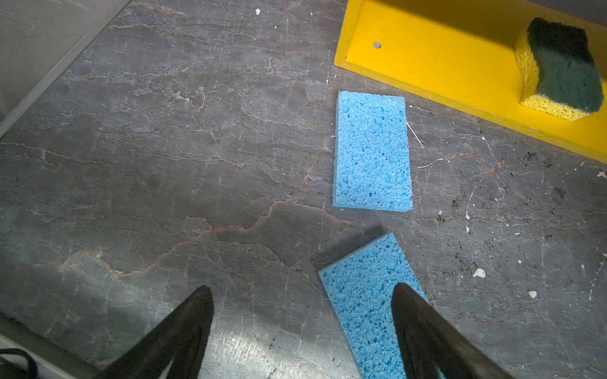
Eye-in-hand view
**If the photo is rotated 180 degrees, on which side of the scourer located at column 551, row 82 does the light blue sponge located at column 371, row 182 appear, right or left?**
right

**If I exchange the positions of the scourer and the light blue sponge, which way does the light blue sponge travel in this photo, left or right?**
right

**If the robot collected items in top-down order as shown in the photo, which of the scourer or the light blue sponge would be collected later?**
the light blue sponge

